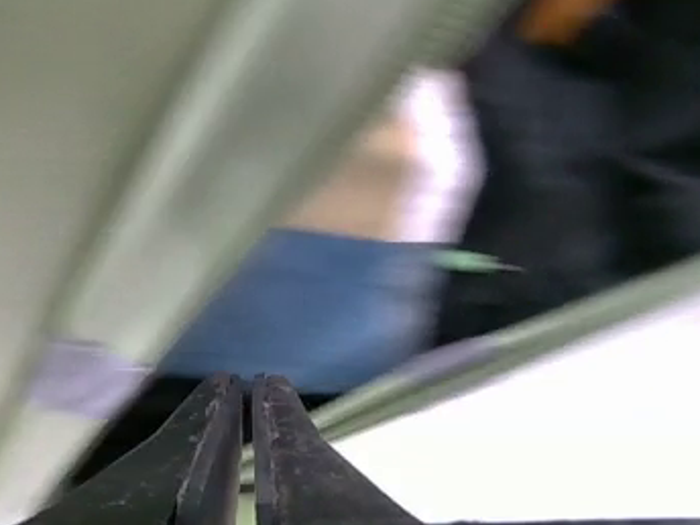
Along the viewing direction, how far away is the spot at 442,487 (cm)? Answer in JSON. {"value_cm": 37.4}
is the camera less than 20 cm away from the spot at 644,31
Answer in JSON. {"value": false}
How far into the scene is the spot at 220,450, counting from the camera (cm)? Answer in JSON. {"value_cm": 11.9}
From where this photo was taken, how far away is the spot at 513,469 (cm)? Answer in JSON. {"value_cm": 36.7}
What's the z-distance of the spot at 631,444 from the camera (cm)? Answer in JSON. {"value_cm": 35.6}
